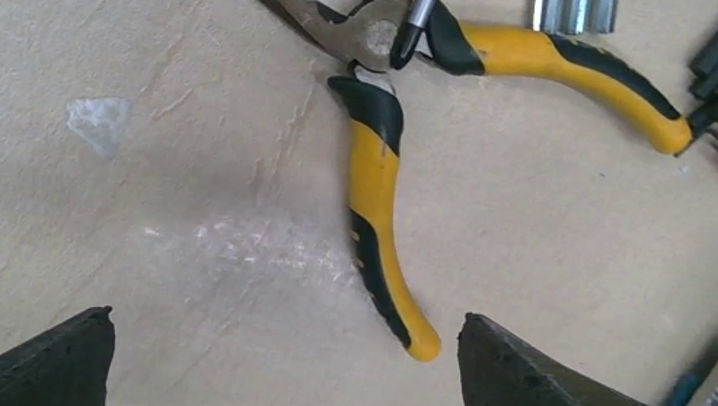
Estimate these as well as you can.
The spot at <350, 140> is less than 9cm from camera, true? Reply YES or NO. NO
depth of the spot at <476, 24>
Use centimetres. 17.9
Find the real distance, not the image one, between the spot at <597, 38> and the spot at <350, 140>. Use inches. 3.2
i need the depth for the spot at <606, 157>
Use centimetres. 21.1
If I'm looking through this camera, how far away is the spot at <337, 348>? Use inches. 8.3
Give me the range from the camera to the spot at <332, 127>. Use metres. 0.185
